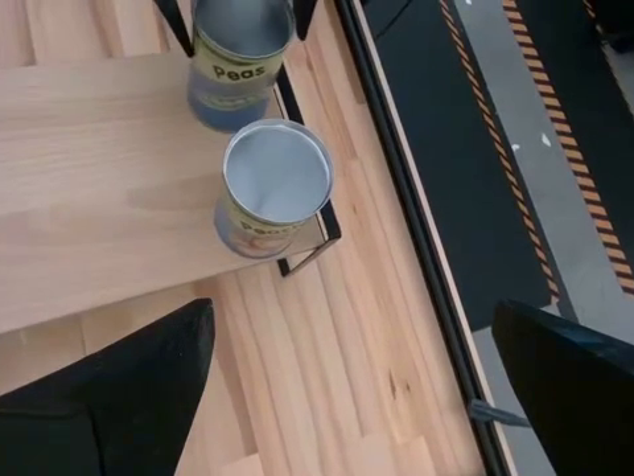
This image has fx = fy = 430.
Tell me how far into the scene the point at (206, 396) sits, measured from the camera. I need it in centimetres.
Maybe 43.8 centimetres.
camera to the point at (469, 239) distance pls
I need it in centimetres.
The camera is 156.4 centimetres from the point at (469, 239).
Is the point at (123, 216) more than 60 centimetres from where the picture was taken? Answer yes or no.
No.
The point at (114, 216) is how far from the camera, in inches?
Maybe 12.6 inches.
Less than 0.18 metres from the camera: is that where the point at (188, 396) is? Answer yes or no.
Yes.
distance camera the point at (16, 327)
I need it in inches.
The point at (16, 327) sits about 11.2 inches away.
